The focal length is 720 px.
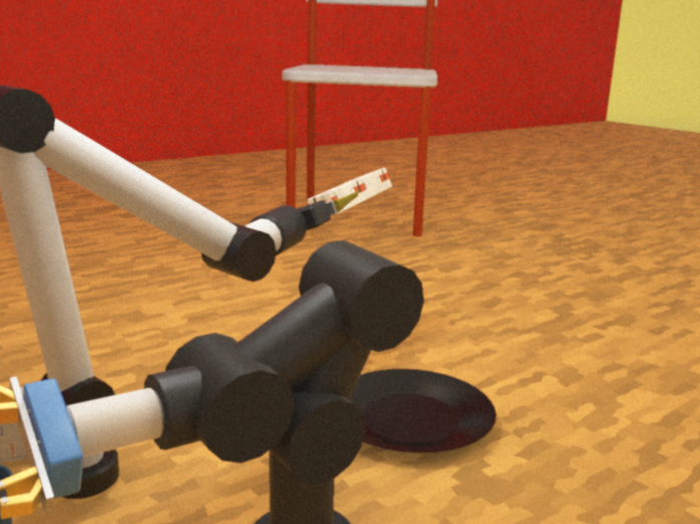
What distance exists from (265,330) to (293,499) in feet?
0.619

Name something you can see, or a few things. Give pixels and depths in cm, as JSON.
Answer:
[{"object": "box", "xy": [359, 185], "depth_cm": 124.5}, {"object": "plate", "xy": [421, 410], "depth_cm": 113.5}]

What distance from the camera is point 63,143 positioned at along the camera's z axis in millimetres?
783

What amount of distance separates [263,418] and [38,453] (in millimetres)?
190

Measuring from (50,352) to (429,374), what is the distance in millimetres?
615

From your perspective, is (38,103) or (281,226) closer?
(38,103)

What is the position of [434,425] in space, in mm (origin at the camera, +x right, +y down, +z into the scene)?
(129, 250, 1092)

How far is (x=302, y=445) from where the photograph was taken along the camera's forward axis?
0.703m

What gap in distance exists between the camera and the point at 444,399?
1.168 meters

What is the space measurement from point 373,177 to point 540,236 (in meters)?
1.028

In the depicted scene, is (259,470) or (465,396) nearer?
(259,470)

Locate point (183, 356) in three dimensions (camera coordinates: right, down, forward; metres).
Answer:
(-0.160, 0.091, 0.698)

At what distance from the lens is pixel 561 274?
1825 millimetres

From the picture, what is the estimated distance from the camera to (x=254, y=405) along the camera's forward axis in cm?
65.9

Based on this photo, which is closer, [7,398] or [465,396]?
[7,398]

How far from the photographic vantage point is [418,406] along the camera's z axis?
1.147m

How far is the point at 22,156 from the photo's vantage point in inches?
30.30

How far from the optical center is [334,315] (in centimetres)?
70.9
